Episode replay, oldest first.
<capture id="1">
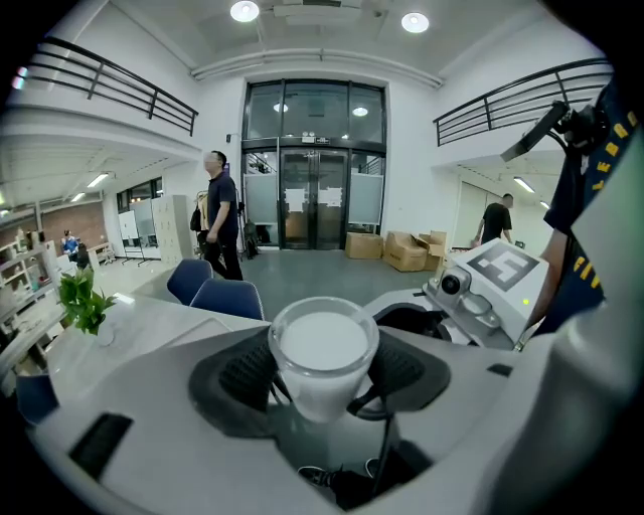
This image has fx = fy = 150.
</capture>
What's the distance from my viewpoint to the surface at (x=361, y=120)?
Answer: About 3.02 m
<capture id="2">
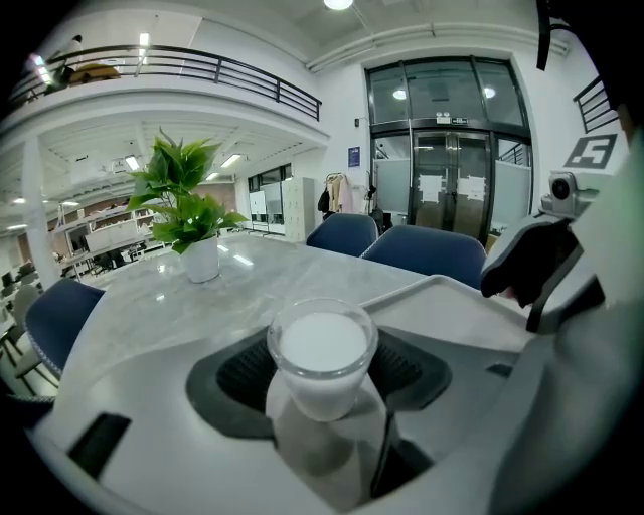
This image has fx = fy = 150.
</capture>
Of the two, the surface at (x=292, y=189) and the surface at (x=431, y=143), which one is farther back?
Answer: The surface at (x=292, y=189)
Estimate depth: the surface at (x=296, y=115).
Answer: About 2.42 m
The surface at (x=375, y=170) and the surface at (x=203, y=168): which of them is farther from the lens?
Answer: The surface at (x=375, y=170)
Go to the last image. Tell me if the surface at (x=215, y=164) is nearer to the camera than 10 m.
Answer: Yes
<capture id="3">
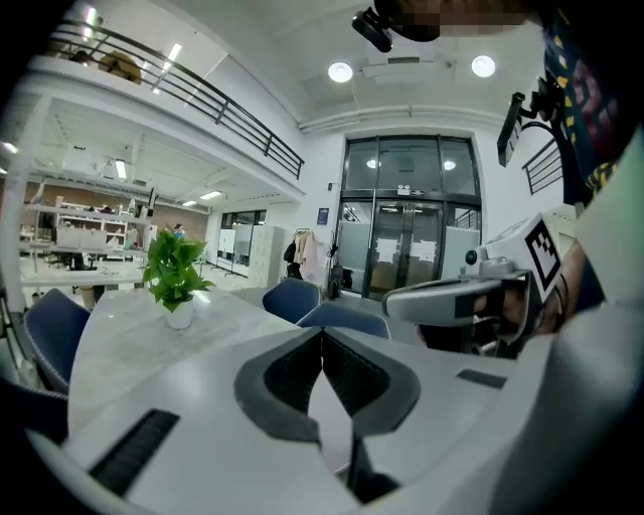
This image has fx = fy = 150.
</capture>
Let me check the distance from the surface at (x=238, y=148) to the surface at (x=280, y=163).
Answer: About 1.50 m
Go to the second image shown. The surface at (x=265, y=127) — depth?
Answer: About 2.24 m
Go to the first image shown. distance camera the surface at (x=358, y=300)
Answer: About 2.03 m
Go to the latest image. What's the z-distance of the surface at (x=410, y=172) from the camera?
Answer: About 3.30 m
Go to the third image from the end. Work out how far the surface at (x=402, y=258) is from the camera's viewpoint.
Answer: About 2.74 m
